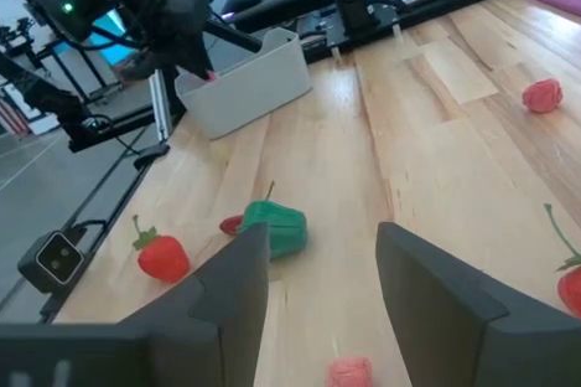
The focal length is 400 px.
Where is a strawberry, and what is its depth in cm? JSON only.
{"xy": [162, 261], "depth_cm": 35.2}
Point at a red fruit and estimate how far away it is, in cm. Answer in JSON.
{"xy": [228, 226], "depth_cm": 37.8}
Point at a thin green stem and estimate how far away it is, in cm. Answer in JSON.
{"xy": [548, 206], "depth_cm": 26.9}
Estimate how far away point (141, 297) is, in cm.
36.3
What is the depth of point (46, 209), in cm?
308.7
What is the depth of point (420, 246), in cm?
8.9
